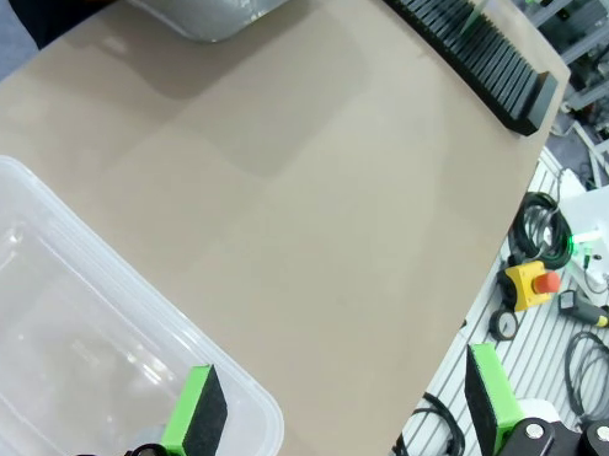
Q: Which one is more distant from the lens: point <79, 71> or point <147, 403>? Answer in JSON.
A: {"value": "point <79, 71>"}
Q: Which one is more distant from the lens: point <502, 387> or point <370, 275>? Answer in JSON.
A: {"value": "point <370, 275>"}
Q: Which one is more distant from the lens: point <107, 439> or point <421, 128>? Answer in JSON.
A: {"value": "point <421, 128>"}
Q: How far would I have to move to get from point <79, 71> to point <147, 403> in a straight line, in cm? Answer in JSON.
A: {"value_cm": 36.0}
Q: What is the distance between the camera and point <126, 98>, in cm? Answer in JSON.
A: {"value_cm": 45.0}
